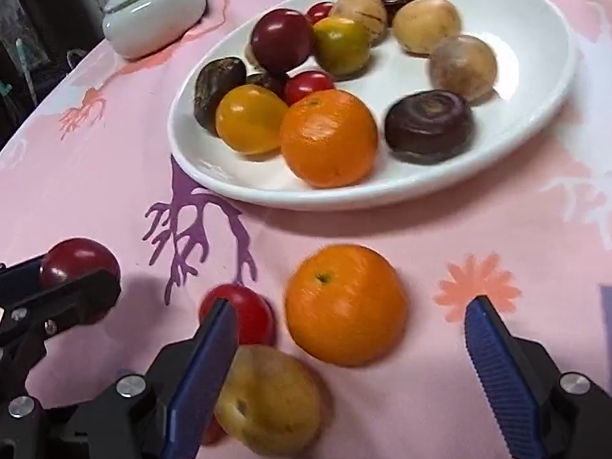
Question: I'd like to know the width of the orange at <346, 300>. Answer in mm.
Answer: 42

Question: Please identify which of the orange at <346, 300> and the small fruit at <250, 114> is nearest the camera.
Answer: orange

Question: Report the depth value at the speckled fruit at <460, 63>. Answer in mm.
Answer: 196

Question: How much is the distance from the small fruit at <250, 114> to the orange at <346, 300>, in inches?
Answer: 4.7

